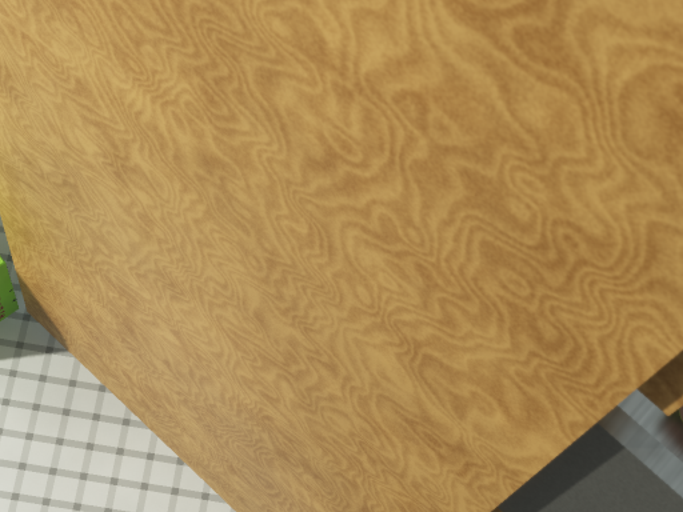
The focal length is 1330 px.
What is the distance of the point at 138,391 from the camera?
742 mm

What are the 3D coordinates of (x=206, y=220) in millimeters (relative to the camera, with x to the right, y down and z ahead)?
(-46, -12, 452)

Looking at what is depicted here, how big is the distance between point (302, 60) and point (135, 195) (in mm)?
185

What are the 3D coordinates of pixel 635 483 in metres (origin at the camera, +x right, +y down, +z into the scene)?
(0.084, 0.065, 0.382)

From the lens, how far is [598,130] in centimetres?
25.2

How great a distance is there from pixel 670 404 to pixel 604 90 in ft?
0.376

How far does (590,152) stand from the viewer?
0.852 feet

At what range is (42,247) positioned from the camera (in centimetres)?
66.0

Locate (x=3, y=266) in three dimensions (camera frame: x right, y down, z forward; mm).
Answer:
(-190, 6, 743)

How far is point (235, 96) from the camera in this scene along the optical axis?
1.186 feet

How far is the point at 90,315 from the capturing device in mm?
692

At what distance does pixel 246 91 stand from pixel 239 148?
0.113 feet

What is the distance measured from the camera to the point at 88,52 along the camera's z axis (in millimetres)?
419

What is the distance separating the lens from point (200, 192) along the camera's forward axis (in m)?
0.436

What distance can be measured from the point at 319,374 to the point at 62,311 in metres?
0.294

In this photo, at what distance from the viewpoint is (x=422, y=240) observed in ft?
1.121

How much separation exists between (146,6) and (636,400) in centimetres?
24.7
